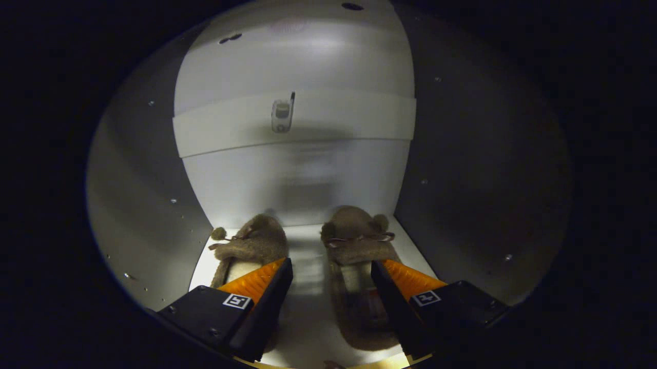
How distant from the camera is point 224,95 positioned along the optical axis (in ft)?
0.482

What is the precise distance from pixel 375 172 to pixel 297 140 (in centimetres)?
13.1

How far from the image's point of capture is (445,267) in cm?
16.9

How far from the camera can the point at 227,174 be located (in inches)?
8.14

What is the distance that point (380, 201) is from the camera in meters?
0.292

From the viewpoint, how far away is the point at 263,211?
25.2 centimetres

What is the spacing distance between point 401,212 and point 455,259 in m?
0.151

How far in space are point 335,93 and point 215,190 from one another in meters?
0.233

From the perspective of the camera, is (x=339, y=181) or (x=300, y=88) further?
(x=339, y=181)

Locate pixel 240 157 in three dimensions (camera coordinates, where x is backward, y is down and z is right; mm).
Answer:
(-200, -52, -123)

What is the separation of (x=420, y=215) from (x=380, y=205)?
8.1 cm

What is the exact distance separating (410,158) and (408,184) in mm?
50

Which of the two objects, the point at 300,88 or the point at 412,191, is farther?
the point at 412,191

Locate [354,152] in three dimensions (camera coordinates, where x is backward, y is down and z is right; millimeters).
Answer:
(-231, -63, 32)

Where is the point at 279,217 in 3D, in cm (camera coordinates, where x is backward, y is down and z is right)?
(-26.4, 4.9, -8.6)

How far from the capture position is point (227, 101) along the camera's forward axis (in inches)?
6.03

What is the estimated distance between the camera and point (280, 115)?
18.3 centimetres

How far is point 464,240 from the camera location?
0.145 metres

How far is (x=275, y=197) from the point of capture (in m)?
0.243

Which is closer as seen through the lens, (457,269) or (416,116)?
(457,269)

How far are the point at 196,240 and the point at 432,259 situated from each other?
36.4cm
